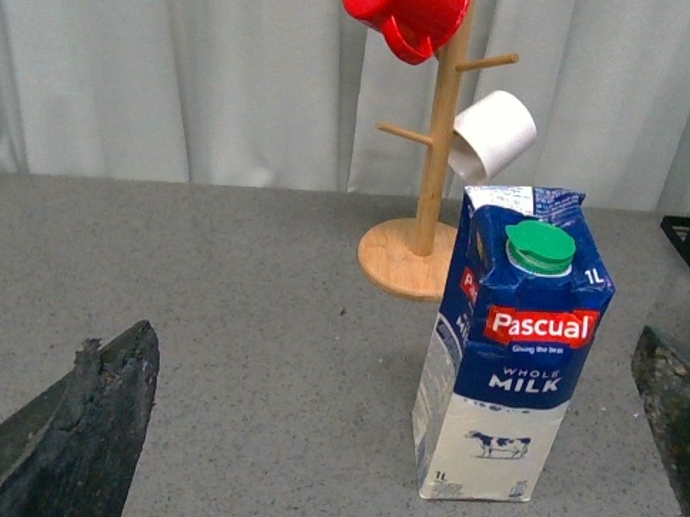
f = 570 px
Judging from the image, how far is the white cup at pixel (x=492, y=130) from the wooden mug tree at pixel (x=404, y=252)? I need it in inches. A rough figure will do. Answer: Approx. 6 inches.
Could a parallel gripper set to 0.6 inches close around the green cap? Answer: No.
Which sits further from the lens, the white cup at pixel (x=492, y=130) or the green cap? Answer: The white cup.
